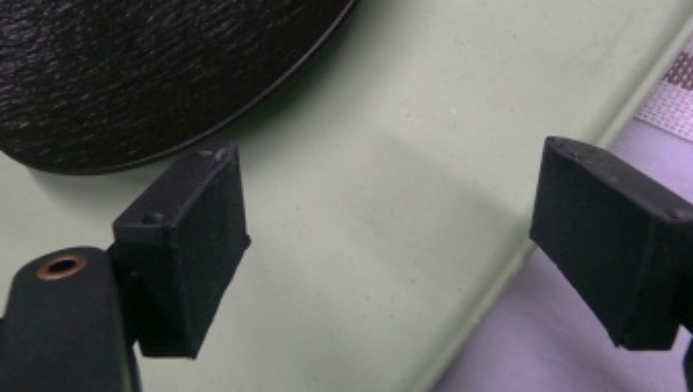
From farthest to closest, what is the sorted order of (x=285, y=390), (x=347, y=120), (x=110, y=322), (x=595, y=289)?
(x=347, y=120) > (x=285, y=390) > (x=595, y=289) > (x=110, y=322)

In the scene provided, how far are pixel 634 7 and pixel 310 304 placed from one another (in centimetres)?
13.7

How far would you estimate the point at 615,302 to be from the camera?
0.077m

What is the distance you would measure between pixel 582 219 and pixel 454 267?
4.9cm

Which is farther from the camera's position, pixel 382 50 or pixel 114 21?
pixel 114 21

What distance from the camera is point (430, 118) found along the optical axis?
146 mm

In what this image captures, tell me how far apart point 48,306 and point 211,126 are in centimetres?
9.5

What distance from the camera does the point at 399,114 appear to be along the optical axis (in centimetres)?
15.0

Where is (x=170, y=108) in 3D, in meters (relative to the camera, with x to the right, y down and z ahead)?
(-0.066, -0.033, 0.167)

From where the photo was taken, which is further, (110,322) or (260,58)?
(260,58)

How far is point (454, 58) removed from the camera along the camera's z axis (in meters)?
0.150

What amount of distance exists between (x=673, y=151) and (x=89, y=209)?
0.673ft

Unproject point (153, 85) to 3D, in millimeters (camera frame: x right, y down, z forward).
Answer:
(-76, -44, 177)

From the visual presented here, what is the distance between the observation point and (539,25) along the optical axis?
0.471 feet

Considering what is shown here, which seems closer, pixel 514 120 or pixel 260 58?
pixel 514 120

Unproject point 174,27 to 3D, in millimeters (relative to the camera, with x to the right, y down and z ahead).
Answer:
(-73, -71, 188)

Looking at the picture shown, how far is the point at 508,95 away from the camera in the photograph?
0.139 metres

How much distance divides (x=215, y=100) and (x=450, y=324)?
10.8cm

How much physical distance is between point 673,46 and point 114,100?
193mm

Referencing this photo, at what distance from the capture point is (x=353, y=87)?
0.524ft

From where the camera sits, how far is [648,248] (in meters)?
0.068

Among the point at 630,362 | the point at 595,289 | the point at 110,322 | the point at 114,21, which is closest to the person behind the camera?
the point at 110,322

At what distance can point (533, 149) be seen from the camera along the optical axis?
131 millimetres
